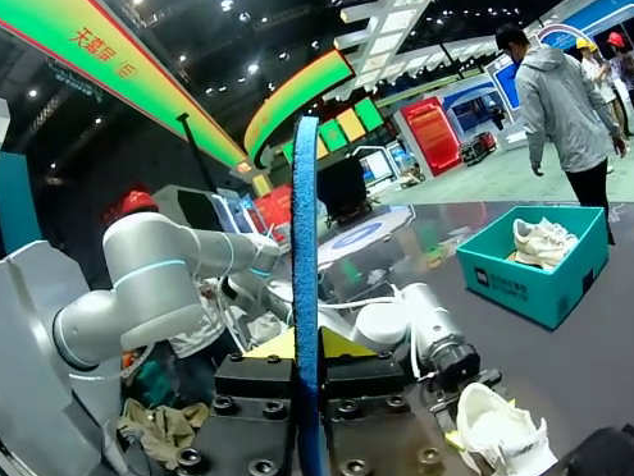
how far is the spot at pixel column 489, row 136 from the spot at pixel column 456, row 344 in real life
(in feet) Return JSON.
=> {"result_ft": 26.6}
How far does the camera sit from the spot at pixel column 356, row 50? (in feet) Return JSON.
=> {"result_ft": 21.5}
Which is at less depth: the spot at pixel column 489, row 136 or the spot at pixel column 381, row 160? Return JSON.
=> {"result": "spot at pixel column 489, row 136"}
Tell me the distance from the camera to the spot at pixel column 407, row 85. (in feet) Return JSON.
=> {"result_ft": 25.7}
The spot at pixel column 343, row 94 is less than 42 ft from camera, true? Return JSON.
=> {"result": true}
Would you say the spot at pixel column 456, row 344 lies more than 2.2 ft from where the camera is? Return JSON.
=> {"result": false}
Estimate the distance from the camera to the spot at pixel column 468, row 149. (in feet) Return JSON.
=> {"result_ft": 21.6}
